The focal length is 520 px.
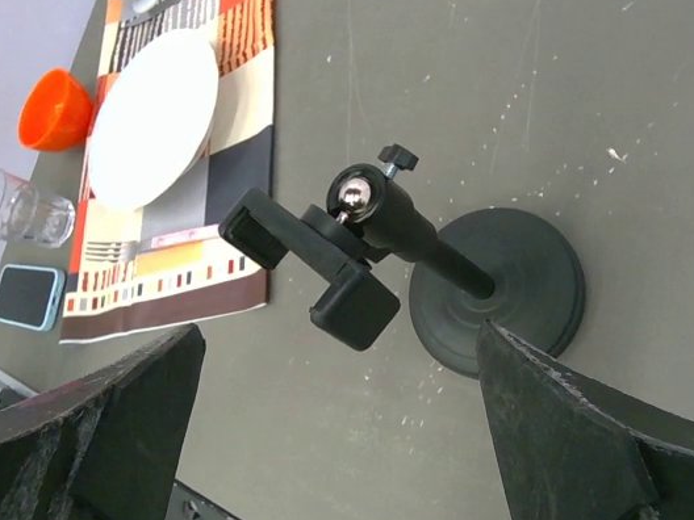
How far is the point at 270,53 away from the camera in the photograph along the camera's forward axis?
1.712 feet

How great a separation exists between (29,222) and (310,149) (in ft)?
1.221

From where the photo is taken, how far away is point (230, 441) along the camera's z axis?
0.425 meters

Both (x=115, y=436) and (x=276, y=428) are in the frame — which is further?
(x=276, y=428)

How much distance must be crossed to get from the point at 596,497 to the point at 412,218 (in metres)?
0.146

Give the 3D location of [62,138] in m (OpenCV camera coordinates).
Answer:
(-0.363, -0.155, 0.656)

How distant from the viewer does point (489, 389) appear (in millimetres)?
136

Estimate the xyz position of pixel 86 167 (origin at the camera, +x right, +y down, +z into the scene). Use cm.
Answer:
(-32.6, -11.6, 64.3)

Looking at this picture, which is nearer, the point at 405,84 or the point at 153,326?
the point at 405,84

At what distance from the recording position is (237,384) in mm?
437

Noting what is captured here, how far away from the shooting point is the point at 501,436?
12.6 centimetres

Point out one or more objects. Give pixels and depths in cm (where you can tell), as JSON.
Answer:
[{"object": "phone stand", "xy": [458, 273], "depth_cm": 27.9}, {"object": "clear glass", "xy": [17, 208]}]

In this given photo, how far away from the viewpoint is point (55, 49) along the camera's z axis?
2.632ft

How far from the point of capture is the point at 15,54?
76.1 centimetres

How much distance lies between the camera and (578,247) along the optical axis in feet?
1.036

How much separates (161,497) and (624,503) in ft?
0.314

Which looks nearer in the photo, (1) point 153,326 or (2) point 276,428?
(2) point 276,428

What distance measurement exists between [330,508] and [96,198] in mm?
458
